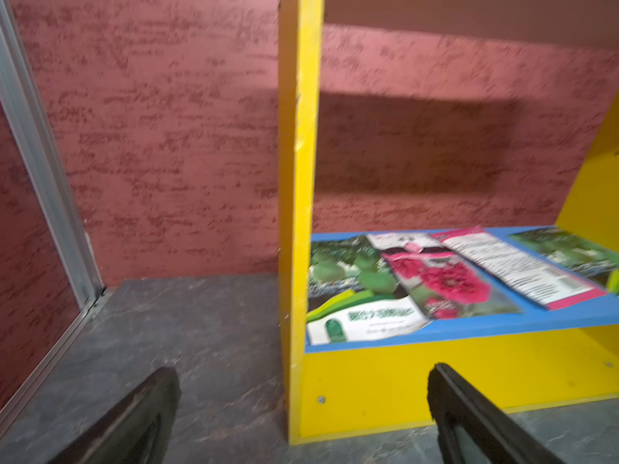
| the blue board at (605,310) distance (gripper tips) (cm) | 37.3 |
